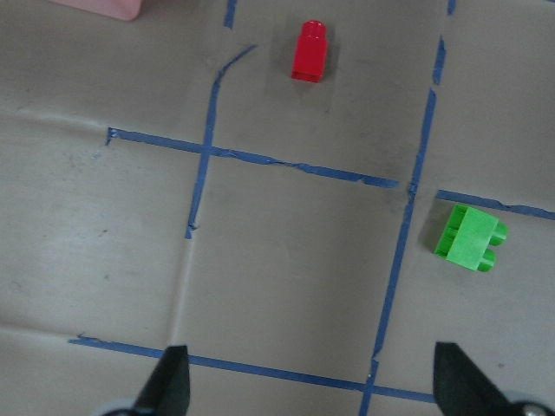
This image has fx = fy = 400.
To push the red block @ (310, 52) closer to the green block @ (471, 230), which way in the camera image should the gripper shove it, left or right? right
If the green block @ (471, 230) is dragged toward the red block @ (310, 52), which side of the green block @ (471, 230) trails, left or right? right
